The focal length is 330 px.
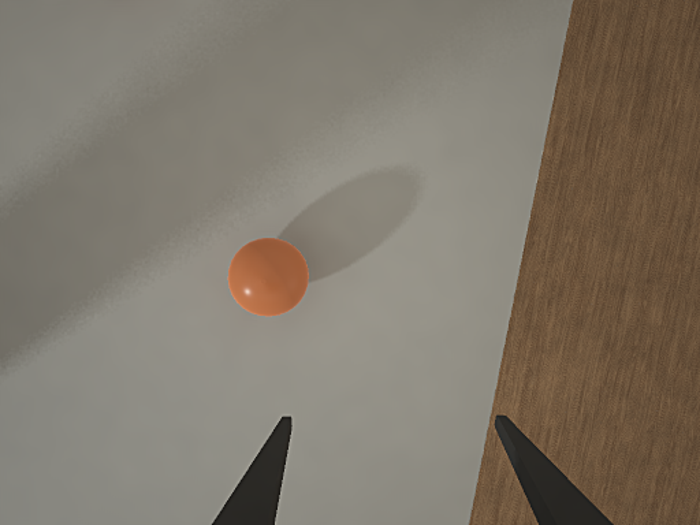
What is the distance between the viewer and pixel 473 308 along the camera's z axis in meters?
0.219

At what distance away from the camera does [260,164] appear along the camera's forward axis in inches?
7.83

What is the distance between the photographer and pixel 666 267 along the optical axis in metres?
0.950

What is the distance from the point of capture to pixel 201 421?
205mm

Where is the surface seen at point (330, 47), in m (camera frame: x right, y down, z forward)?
(-0.012, -0.128, 0.199)

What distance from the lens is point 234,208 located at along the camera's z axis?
0.199 meters

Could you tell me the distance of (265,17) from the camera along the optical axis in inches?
7.64

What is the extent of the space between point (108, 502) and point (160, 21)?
283mm

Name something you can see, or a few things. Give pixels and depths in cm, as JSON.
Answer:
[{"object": "ball", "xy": [268, 276], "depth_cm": 16.2}]

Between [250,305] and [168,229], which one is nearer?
[250,305]

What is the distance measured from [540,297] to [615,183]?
0.374m

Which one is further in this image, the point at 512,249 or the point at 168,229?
the point at 512,249

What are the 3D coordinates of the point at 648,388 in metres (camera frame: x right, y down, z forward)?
(0.865, 0.366, 0.969)

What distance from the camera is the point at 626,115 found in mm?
908

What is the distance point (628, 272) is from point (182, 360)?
3.769 feet

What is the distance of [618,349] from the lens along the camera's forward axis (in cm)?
95.0

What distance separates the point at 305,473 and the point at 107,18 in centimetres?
29.2
